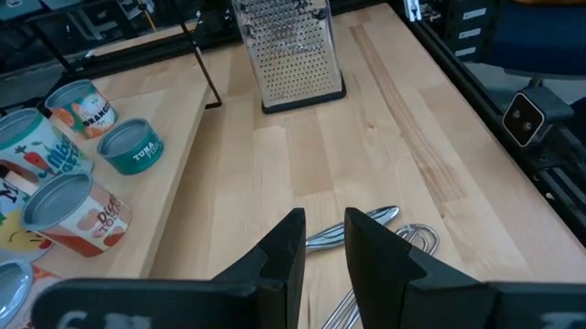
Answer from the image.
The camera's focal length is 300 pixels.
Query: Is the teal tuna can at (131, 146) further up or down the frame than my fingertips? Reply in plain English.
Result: In the frame, the teal tuna can at (131, 146) appears further up.
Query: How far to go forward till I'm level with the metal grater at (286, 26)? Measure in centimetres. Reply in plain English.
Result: Counting only the direction the gripper points, the metal grater at (286, 26) is ahead of the jaw tips by 30.0 cm.
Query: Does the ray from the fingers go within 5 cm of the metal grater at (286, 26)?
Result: No.
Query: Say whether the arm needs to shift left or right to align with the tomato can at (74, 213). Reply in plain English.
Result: The lateral correction needed for the tomato can at (74, 213) is to the left.
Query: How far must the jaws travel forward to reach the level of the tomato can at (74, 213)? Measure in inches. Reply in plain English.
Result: Counting only the direction the gripper points, the tomato can at (74, 213) is ahead of the jaw tips by 4.9 in.
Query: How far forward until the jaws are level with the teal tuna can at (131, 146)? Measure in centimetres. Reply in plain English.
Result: Depth-wise, along the approach, the teal tuna can at (131, 146) lies in front of the fingers by 23.2 cm.
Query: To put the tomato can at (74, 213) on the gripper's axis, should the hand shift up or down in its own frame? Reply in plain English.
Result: In the gripper's frame, pointing straight at the tomato can at (74, 213) requires the gripper to move down.
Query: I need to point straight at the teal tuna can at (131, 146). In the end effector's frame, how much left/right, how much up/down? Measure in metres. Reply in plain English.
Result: In the tool frame, pointing the fingers straight at the teal tuna can at (131, 146) calls for a shift of 0.201 m to the left and 0.038 m down.
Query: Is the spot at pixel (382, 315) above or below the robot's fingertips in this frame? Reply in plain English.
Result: The spot at pixel (382, 315) appears below the robot's fingertips in the frame.
